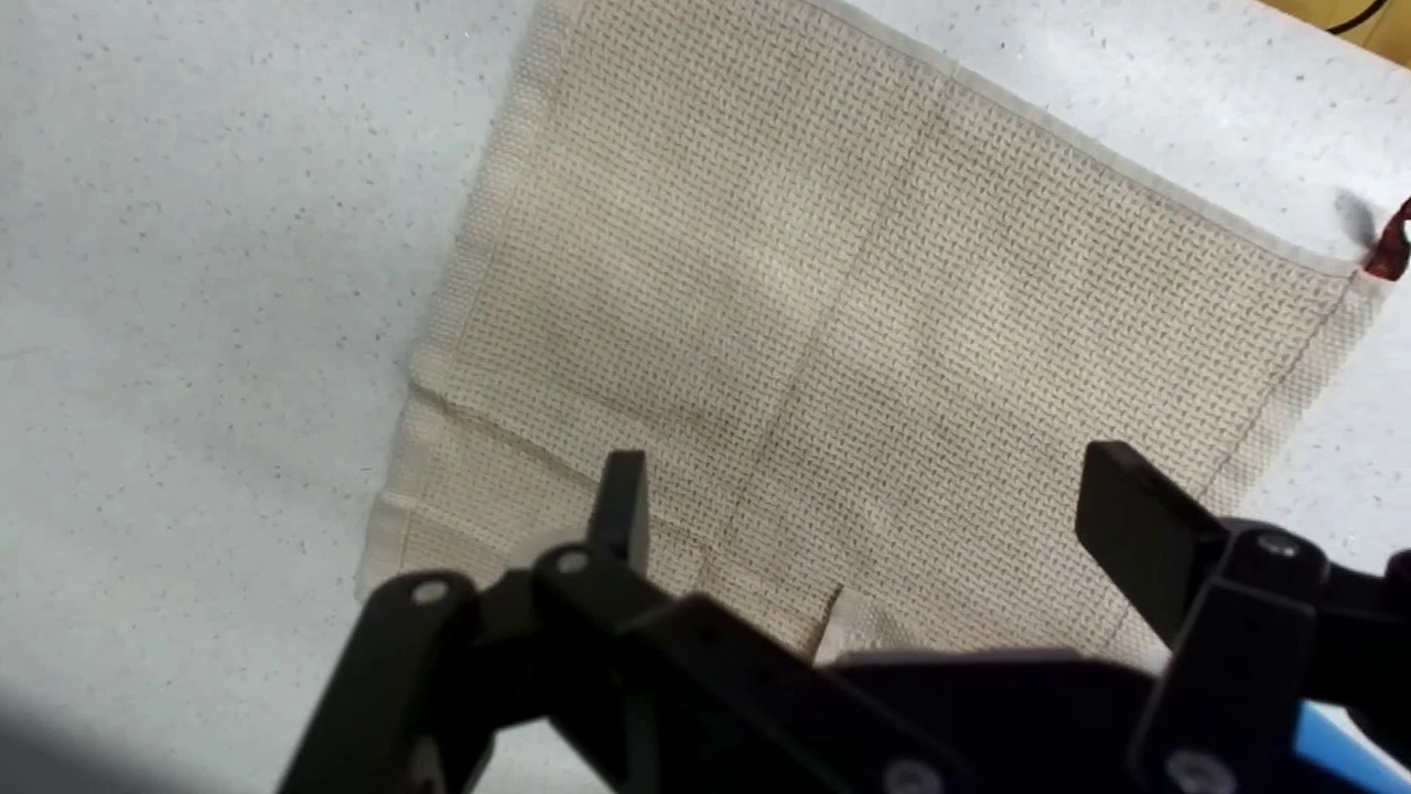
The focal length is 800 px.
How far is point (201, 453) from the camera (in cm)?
39.3
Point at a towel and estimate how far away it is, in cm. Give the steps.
Location: (817, 299)
Endpoints: (449, 274), (1315, 396)
Apparent size = sqrt((1315 - 449)^2 + (396 - 274)^2) = 875 px
True size: about 36.4 cm
Depth = focal length * true size / apparent size = 800 * 36.4 / 875 = 33.3 cm
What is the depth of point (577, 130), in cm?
33.2
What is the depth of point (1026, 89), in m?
0.311
